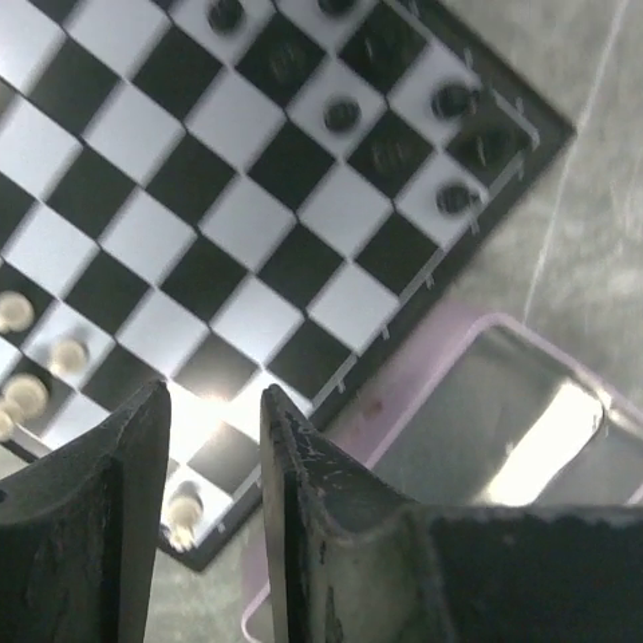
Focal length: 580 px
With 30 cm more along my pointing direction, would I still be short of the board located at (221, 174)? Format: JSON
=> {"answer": false}
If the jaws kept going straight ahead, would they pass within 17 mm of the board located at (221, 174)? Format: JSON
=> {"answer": false}
